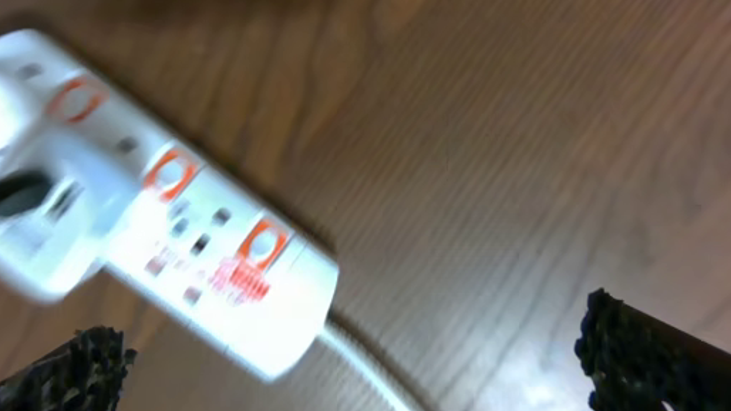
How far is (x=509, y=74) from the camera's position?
0.233m

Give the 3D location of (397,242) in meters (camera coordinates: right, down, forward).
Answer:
(0.016, 0.019, 0.245)

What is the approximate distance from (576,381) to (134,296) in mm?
245

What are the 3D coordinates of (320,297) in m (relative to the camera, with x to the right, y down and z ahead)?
(-0.022, 0.044, 0.220)

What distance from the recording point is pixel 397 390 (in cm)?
25.8

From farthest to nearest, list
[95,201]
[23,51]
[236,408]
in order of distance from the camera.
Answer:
[236,408], [23,51], [95,201]

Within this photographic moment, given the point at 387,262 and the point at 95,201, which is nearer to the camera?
the point at 95,201

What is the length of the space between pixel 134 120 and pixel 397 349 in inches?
7.01

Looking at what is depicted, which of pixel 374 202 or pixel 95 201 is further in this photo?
pixel 374 202

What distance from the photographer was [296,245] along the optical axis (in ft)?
0.717

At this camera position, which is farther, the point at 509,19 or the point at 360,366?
the point at 360,366

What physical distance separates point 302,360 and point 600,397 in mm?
186

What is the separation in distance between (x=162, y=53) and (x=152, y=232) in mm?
90

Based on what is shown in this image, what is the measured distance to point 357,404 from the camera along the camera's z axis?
0.851 feet

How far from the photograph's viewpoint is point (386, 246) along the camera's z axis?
24.5 cm

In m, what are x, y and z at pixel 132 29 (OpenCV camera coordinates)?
(-0.116, -0.088, 0.217)

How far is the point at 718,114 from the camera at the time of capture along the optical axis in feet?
0.800

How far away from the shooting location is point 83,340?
3.26 inches

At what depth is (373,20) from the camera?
0.224 metres

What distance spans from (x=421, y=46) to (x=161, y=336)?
0.205 metres

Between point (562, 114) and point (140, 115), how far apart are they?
0.208 meters

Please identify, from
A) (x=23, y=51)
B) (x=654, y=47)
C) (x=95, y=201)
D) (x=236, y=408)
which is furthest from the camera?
(x=236, y=408)

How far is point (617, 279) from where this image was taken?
257mm
